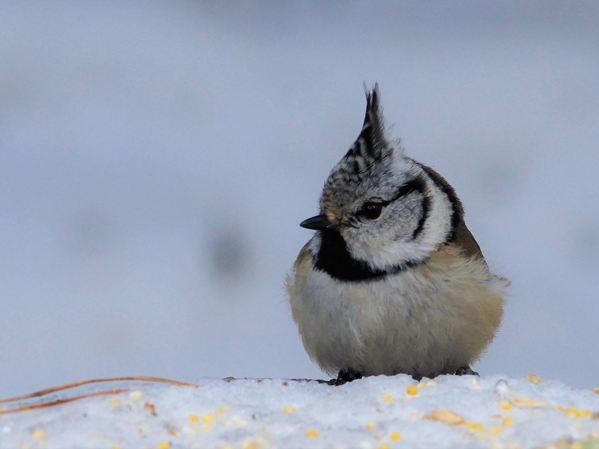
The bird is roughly 60 millimetres across.
